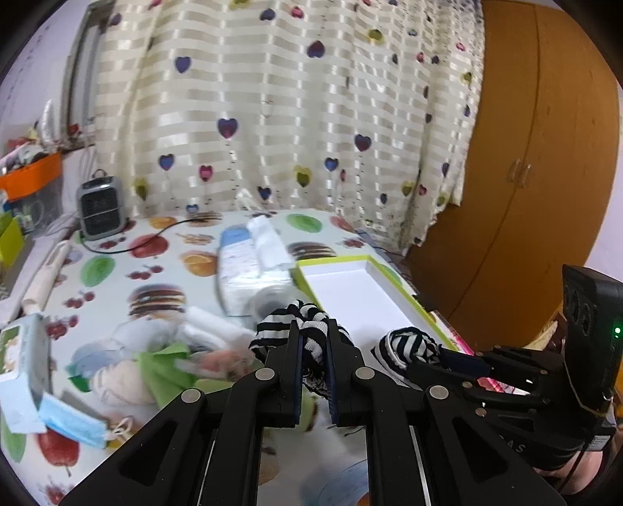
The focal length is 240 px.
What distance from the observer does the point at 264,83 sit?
503 millimetres

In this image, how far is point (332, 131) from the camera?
653 mm

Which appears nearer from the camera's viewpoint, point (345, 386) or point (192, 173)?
point (345, 386)

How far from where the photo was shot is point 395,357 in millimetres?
150

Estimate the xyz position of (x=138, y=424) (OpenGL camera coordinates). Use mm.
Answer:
(-177, -165, -155)

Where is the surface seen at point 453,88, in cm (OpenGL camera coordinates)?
(56.3, 69.5, -63.0)

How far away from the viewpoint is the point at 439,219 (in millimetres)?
1006

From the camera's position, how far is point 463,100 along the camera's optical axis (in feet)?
2.135

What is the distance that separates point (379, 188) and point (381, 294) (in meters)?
0.601

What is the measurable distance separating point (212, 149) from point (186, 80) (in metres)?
0.228

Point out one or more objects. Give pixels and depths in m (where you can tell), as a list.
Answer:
- small heater (99, 210)
- green cloth (164, 370): 0.179 m
- blue face mask (70, 420)
- fruit-print tablecloth (117, 273): 0.324 m
- tissue pack (249, 261): 0.307 m
- wooden wardrobe (526, 156)

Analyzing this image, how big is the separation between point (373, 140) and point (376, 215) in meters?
0.317

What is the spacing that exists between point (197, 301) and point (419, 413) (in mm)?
329

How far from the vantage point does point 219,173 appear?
0.636m

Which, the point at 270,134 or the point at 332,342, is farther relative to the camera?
the point at 270,134

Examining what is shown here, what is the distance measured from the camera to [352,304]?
14.77 inches

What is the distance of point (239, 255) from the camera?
32.0 centimetres

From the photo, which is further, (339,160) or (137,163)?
(339,160)
